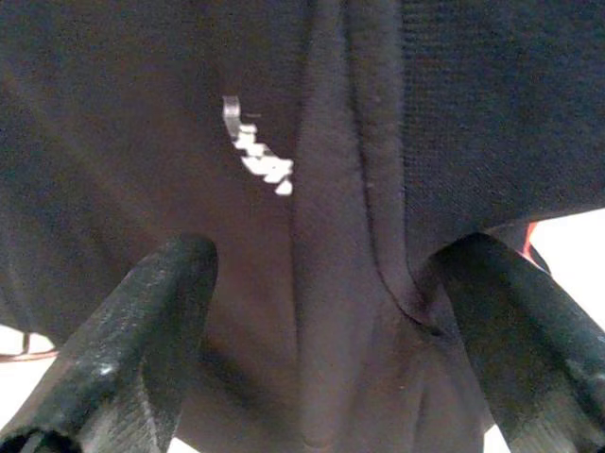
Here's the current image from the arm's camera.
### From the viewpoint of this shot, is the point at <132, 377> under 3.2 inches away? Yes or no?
Yes.

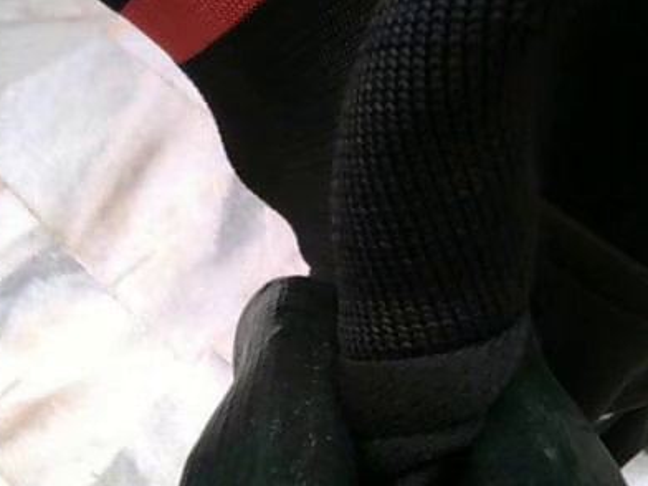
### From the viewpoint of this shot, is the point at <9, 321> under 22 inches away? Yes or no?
No.

